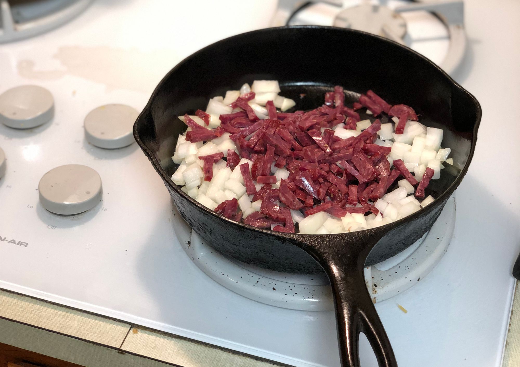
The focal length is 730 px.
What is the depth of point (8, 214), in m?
0.609
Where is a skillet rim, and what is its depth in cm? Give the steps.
Position in the image: (315, 236)
Opposite edges: (133, 132), (473, 153)
Size in pixels = √((473 - 133)² + (153 - 132)²) = 341 px
Real size ≈ 23.9 cm
Depth = focal length × real size / size in pixels = 730 × 23.9 / 341 = 51.2 cm
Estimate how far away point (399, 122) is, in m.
0.646
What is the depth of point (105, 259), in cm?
58.3
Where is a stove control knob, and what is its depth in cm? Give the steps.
Position in the image: (70, 189)
Opposite edges: (39, 193), (101, 184)
Size in pixels = √((101 - 39)² + (193 - 184)²) = 63 px
Real size ≈ 5.1 cm
Depth = focal length × real size / size in pixels = 730 × 5.1 / 63 = 59.1 cm
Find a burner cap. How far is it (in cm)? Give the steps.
Position in the image: (372, 20)
Opposite edges: (337, 14), (405, 26)
Size in pixels = √((405 - 337)² + (26 - 14)²) = 69 px
Real size ≈ 7.2 cm
Depth = focal length × real size / size in pixels = 730 × 7.2 / 69 = 76.2 cm
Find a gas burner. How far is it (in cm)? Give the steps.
Position in the image: (318, 284)
Opposite edges: (206, 273), (441, 257)
Size in pixels = √((441 - 206)² + (273 - 257)²) = 236 px
Real size ≈ 18.1 cm
Depth = focal length × real size / size in pixels = 730 × 18.1 / 236 = 56.0 cm
